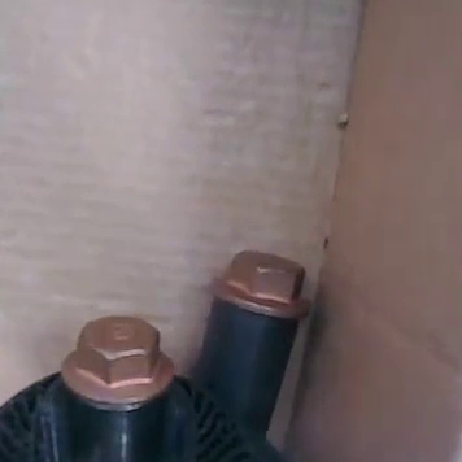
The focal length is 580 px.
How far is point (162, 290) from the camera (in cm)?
13.5
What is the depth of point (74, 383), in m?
0.110
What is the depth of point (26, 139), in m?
0.131
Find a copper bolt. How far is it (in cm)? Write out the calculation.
Position in the image: (261, 282)
Edge pixels: (223, 273), (300, 292)
Size in pixels = √((300 - 223)² + (292 - 273)²) = 79 px
Physical size ≈ 1.6 cm
Depth = focal length × physical size / size in pixels = 580 × 1.6 / 79 = 11.7 cm
